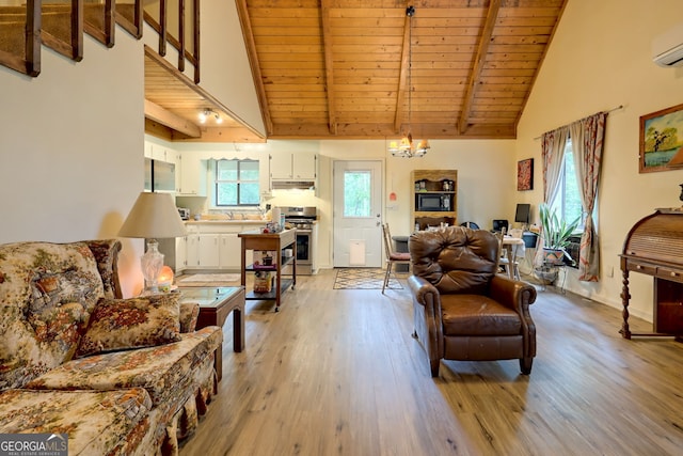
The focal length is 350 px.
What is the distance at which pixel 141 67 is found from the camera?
9.20 ft

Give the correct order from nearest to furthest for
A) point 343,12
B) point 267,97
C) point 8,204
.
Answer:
1. point 8,204
2. point 343,12
3. point 267,97

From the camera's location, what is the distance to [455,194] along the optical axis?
6.56 metres

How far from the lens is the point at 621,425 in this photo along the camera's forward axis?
191 centimetres

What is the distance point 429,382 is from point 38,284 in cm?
230

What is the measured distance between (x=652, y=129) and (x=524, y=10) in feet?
8.61

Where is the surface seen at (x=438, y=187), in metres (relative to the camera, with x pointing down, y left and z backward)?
(-0.79, -1.88, -6.75)

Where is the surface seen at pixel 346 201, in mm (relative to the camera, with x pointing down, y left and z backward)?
(-531, -96, -6898)

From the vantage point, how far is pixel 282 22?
17.1 ft

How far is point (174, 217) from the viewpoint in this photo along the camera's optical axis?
8.09 feet

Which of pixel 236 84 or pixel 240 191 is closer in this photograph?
pixel 236 84

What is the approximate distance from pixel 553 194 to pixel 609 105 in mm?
1525

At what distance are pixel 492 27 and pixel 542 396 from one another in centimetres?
503

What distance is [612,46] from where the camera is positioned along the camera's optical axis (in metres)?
4.18

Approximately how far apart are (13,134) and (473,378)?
10.2 feet

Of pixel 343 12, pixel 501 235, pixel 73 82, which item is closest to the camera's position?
pixel 73 82

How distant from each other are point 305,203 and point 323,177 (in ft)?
2.02

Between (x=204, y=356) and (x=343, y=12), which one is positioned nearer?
(x=204, y=356)

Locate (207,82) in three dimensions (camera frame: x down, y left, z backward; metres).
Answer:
(-1.68, 1.55, -4.02)

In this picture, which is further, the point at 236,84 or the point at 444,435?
the point at 236,84

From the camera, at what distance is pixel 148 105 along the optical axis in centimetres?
471

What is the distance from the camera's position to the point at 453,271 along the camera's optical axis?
3021mm

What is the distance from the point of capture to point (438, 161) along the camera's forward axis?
6.82 meters
